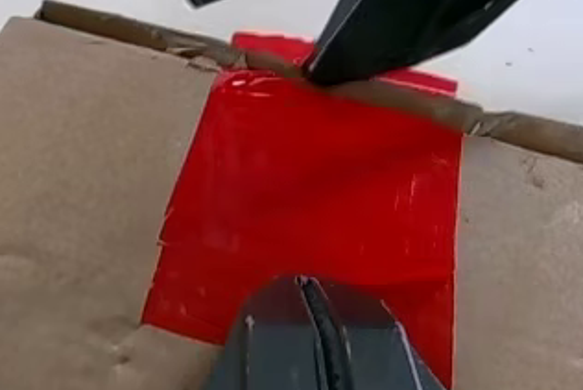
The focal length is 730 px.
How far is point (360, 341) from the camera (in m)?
0.07
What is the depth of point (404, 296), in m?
0.11
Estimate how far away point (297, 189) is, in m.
0.12
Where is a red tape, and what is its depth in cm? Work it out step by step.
Location: (305, 180)
Edges: (172, 194), (455, 250)
Size in the image = √((455 - 172)² + (250 - 194)²) = 288 px
Real size ≈ 4.4 cm
Depth = focal length × real size / size in the image = 730 × 4.4 / 288 = 11.2 cm
